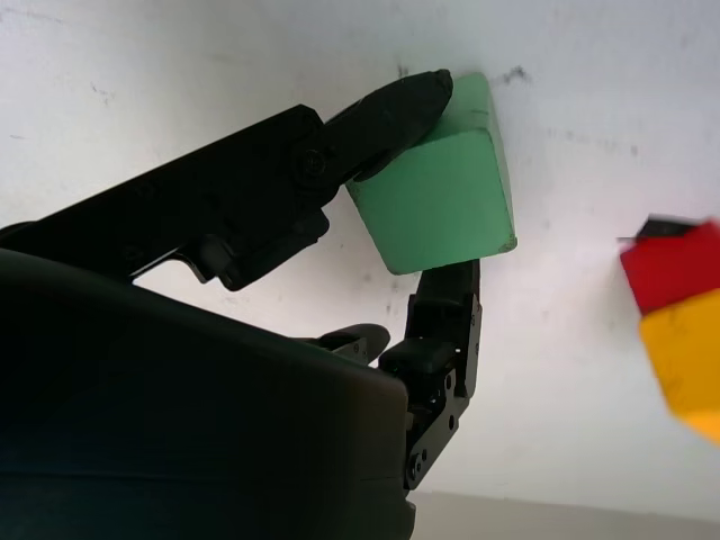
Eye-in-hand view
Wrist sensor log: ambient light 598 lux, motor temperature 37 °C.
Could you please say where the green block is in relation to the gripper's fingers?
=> The green block is between the gripper's black fingers.
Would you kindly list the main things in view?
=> A black gripper, a green block, a red block, a yellow-orange block and a pale surface.
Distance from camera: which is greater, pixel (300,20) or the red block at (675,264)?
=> The red block at (675,264).
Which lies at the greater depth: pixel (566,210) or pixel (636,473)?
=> Pixel (636,473).
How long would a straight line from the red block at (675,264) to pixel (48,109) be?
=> Around 300 millimeters.
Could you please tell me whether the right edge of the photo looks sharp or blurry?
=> The right edge of the photo looks somewhat blurry.
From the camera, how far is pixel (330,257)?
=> Around 260 millimeters.
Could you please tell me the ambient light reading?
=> 598 lux
